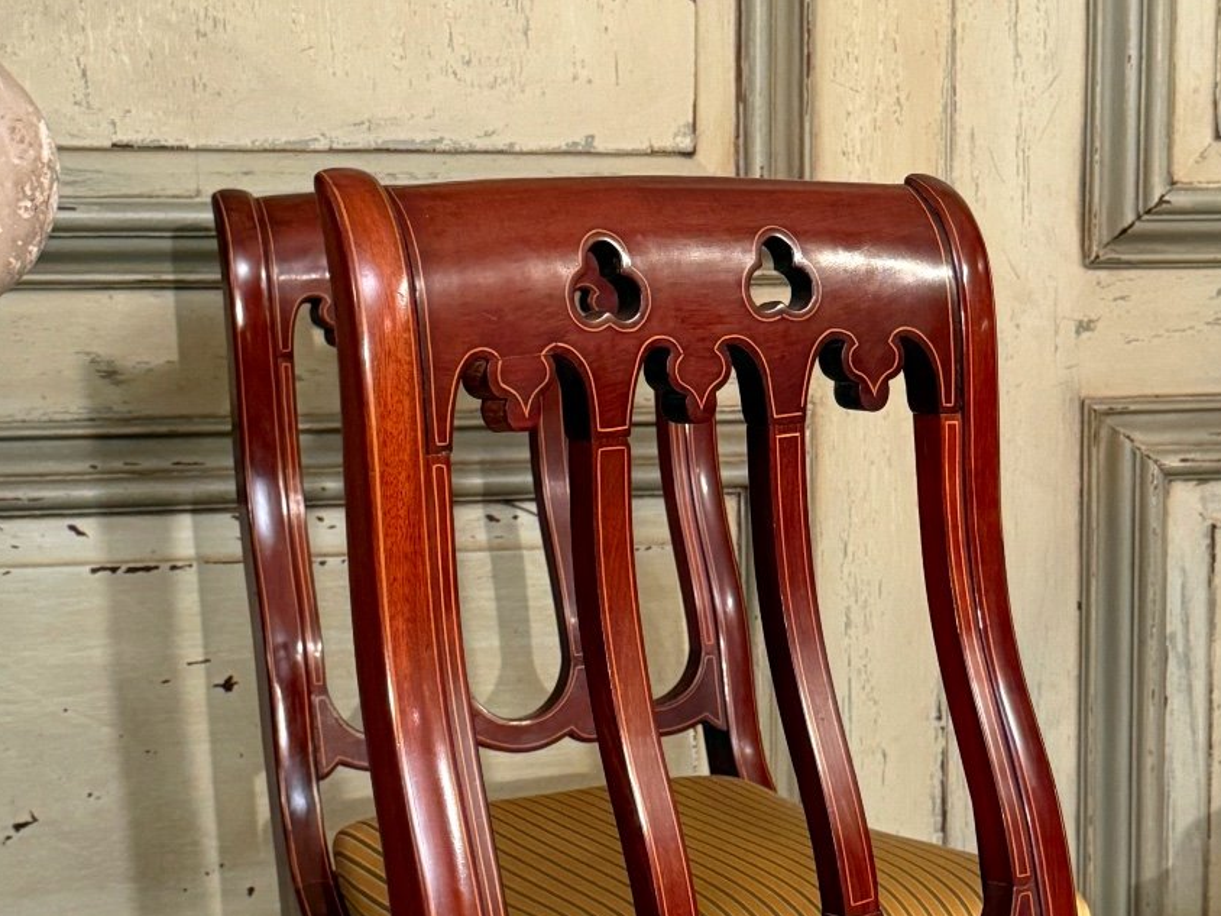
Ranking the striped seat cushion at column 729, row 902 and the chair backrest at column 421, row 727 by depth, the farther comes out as the striped seat cushion.
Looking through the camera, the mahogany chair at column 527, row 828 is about 2.12 m away.
